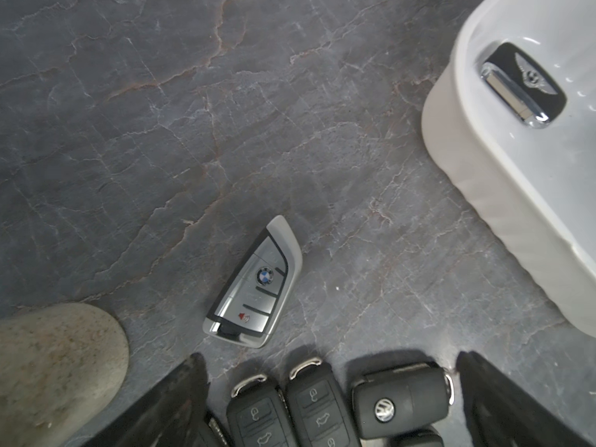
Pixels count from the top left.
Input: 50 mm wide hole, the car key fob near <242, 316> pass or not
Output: Yes
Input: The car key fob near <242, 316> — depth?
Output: ~157 mm
